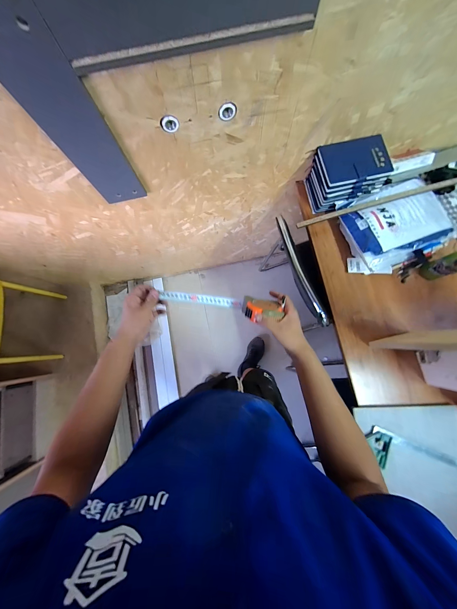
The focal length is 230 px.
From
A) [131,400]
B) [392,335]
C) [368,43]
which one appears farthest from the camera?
[131,400]

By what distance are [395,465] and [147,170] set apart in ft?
3.83

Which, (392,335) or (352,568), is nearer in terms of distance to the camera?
(352,568)

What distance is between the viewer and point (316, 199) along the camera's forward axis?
0.83m

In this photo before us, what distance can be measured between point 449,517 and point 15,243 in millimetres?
1752

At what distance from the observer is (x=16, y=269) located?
1.08 m

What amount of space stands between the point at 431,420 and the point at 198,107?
1.11 metres

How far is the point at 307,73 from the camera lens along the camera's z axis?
0.52m

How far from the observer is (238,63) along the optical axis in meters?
0.47

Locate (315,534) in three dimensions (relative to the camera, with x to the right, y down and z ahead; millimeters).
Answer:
(77, 204, 200)

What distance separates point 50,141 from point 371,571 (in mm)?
886

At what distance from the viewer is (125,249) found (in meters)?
1.11

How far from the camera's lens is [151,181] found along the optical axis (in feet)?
2.39

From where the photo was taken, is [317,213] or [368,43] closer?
[368,43]

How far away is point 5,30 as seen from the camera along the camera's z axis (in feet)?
1.17

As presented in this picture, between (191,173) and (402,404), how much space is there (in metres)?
1.01

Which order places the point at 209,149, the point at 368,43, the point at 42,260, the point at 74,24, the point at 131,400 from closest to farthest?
the point at 74,24, the point at 368,43, the point at 209,149, the point at 42,260, the point at 131,400

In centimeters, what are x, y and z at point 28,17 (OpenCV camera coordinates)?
(-31.3, -44.8, 35.3)

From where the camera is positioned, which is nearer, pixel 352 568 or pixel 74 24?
pixel 352 568

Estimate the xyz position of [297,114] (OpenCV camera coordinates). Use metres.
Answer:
(0.186, -0.513, 0.609)

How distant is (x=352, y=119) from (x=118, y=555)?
0.98 metres

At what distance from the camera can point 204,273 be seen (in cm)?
154.0

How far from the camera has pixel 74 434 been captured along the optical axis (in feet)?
1.24
